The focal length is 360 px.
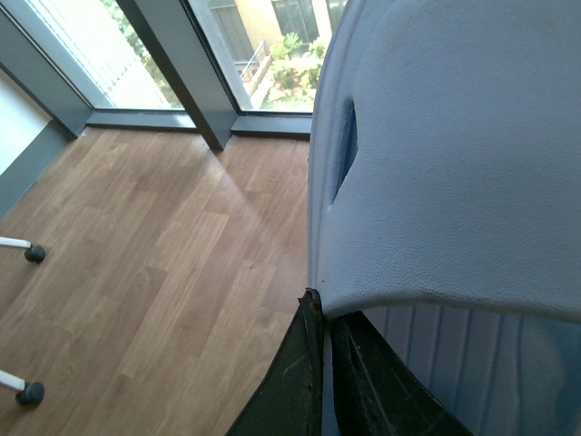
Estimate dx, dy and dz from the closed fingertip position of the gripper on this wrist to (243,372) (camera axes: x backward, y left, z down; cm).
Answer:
(-73.6, 11.5, 32.7)

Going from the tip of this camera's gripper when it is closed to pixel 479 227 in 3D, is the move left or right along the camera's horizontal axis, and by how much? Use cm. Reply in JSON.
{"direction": "right", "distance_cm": 2.5}

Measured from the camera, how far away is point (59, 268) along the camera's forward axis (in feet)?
4.05

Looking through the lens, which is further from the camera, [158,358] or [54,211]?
[54,211]

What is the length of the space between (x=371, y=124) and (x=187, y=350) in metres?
0.94

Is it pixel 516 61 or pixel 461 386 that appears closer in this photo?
pixel 516 61

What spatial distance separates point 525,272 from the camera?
61 millimetres

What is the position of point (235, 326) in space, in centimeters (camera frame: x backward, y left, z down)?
(-91.3, 13.6, 26.2)

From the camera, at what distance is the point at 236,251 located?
3.455 ft

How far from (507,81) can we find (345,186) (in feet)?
0.12

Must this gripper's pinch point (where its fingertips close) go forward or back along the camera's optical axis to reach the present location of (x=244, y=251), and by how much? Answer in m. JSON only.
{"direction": "forward", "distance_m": 0.943}

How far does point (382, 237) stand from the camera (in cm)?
7.3

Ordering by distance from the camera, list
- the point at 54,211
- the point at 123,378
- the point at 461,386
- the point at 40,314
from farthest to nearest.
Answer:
the point at 54,211 → the point at 40,314 → the point at 123,378 → the point at 461,386

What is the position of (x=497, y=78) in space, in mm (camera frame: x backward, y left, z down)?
(-71, -41, -28)

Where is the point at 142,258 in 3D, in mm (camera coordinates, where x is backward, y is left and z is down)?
(-1145, 468, 114)

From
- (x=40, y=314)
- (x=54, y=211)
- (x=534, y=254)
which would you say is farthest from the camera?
(x=54, y=211)

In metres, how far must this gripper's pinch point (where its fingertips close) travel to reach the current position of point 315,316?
0.03

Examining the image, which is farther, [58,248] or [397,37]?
[58,248]

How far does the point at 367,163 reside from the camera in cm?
8.0

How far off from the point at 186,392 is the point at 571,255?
0.94 m

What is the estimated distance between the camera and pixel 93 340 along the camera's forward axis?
3.355 ft

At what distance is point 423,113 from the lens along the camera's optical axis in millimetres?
74

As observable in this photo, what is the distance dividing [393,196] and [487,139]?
0.066 feet

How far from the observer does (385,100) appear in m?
0.08

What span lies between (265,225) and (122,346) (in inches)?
20.27

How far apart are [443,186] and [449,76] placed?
0.96 inches

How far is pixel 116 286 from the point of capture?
1.11 meters
